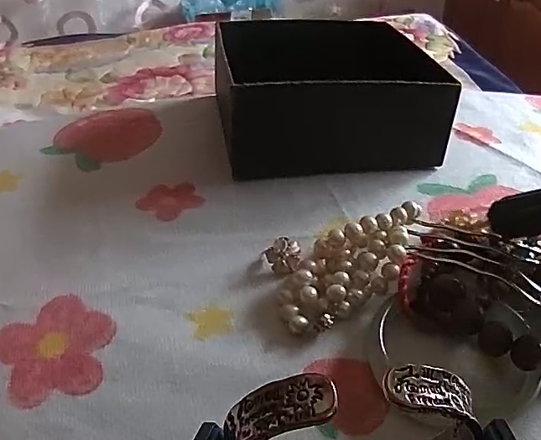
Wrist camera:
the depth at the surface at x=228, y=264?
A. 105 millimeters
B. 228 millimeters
B
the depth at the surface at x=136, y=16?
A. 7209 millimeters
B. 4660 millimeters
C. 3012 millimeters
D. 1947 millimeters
D
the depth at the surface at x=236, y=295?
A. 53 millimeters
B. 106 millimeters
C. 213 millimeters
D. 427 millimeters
C
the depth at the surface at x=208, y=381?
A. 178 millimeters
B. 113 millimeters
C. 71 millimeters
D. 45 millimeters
A
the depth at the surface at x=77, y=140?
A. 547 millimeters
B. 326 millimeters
B
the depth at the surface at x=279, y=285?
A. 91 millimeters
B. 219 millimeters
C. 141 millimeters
B
